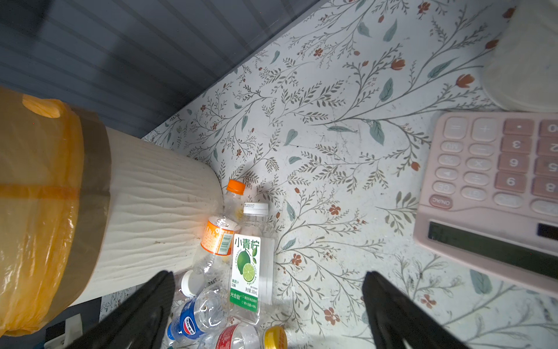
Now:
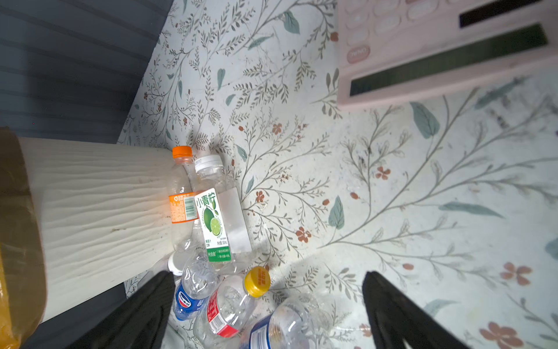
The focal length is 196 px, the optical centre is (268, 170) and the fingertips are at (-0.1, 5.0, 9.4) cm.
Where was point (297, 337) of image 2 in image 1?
out of view
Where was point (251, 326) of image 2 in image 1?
out of view
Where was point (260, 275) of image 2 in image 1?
[281, 338]
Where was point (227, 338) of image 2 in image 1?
out of view
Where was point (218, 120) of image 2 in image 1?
[275, 171]
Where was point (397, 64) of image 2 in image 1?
[475, 232]
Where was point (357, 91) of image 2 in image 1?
[435, 236]
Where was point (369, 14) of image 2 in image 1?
[459, 177]
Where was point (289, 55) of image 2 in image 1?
[367, 157]
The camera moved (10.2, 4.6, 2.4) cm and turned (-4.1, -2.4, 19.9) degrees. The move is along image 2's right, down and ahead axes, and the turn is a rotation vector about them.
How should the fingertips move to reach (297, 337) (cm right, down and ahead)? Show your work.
In image 1: out of view, so can't triangulate
Depth: about 18.9 cm
Right of the camera: about 2.8 cm
Down from the camera: about 15.1 cm
From the fingertips = (right, down, depth) - fingertips = (2.8, 15.1, 18.9) - (-0.1, 5.0, 9.4) = (2.9, 10.1, 9.5) cm
Is that point where the fingertips would close? no
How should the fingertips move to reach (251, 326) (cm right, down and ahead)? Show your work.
In image 1: out of view, so can't triangulate
Depth: about 24.9 cm
Right of the camera: about -2.1 cm
Down from the camera: about 18.5 cm
From the fingertips = (right, down, depth) - fingertips = (-2.1, 18.5, 24.9) - (-0.1, 5.0, 9.4) = (-2.0, 13.5, 15.5) cm
Is that point where the fingertips would close? no
